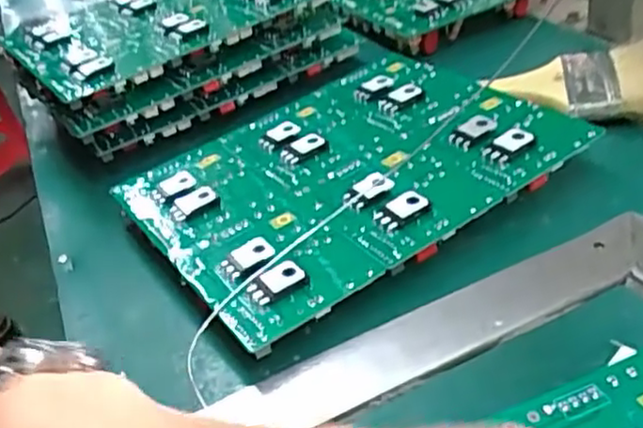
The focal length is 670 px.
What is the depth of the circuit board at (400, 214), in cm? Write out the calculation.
Endpoints: (238, 341), (586, 120)
Physical size ~ 22.6 cm
Size in the image = sqrt((586 - 238)**2 + (341 - 120)**2) = 412 px
Distance = focal length * physical size / size in the image = 670 * 22.6 / 412 = 36.8 cm
